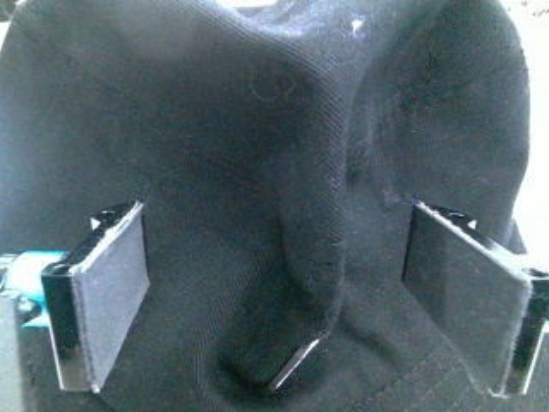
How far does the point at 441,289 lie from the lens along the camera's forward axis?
91 millimetres

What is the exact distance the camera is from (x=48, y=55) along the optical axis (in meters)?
0.110

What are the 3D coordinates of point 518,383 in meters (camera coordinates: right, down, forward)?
(0.045, 0.033, 0.074)

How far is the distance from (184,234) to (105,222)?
0.042m

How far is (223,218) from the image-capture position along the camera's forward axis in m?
0.131

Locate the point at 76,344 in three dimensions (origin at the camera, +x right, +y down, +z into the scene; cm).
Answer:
(-3.7, 2.6, 6.5)

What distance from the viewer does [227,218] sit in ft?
0.428

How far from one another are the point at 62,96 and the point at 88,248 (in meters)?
0.070

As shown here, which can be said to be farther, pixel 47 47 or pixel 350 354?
pixel 350 354

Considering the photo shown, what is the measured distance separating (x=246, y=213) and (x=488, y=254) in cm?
7.4

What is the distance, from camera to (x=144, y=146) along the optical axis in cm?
12.2

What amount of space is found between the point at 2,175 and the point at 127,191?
49 mm

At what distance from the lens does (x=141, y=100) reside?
0.113 m

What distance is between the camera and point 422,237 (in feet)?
0.323

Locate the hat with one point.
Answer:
[254, 172]

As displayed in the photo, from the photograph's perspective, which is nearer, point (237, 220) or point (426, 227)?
point (426, 227)

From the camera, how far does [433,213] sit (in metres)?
0.095

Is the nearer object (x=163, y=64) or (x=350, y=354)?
(x=163, y=64)
